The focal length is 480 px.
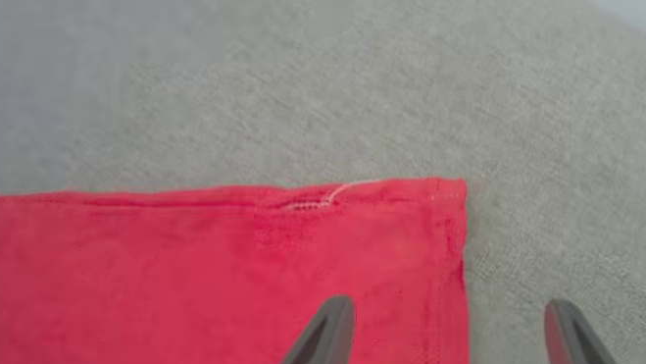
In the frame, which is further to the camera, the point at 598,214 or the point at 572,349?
the point at 598,214

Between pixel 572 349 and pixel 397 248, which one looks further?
pixel 397 248

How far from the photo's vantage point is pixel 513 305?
7.62 inches

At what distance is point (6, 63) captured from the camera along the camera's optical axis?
11.09 inches

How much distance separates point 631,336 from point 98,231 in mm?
236

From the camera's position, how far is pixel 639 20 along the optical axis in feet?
1.119

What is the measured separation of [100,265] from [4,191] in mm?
62

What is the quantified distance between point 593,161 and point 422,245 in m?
0.095

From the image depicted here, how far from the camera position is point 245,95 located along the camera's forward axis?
253 mm

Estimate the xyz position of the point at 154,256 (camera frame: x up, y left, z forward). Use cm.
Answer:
(-3.2, 7.0, 22.5)

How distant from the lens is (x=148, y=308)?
0.710ft

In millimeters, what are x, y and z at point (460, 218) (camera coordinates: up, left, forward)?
(-16, -61, 211)

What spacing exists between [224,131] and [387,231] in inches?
3.59

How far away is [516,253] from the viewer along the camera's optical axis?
0.202 meters

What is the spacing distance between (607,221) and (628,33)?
0.115m

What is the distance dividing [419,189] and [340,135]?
4.7 centimetres

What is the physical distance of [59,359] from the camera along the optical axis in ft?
0.689

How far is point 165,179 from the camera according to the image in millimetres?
241

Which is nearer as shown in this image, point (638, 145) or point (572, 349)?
point (572, 349)

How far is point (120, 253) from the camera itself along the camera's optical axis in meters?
0.228

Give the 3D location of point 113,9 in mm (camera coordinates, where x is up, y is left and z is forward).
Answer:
(88, 105, 287)
